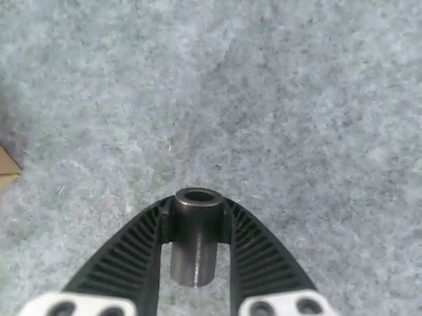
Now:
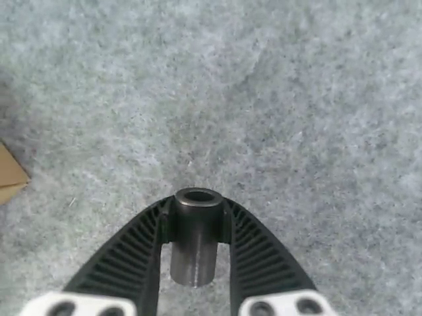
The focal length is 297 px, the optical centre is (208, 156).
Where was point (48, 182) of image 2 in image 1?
[38, 173]
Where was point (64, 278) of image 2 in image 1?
[55, 265]
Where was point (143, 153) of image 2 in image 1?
[126, 141]
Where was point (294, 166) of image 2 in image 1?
[267, 146]
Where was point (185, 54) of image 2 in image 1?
[161, 47]
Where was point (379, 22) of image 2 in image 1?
[338, 9]
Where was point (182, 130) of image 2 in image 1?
[161, 117]
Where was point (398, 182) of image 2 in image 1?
[365, 156]
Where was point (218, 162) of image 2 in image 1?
[196, 146]
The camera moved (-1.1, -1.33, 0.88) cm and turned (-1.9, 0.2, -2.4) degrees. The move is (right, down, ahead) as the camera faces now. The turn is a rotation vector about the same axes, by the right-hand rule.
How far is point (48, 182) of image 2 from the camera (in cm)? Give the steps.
Match in image 1: (38, 173)
Lens distortion: small
Without the rotation = (38, 173) rotated by (1.9, -0.2, 2.4) degrees = (36, 156)
Disparity in y = 156 - 182 = -26 px
Pixels from centre = 156 - 156 = 0 px
Depth = (focal length × move down - pixels from centre × move ahead) / disparity = (297 × (-1.33) - 0 × 0.88) / (-26) = (-395.01 - 0) / (-26) = -395.01 / (-26) = 15.2 cm
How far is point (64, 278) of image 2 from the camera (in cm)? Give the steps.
Match in image 1: (55, 265)
Lens distortion: small
Without the rotation = (55, 265) rotated by (1.9, -0.2, 2.4) degrees = (51, 248)
Disparity in y = 248 - 278 = -30 px
Pixels from centre = 248 - 156 = 92 px
Depth = (focal length × move down - pixels from centre × move ahead) / disparity = (297 × (-1.33) - 92 × 0.88) / (-30) = (-395.01 - 80.96) / (-30) = -475.97 / (-30) = 15.9 cm
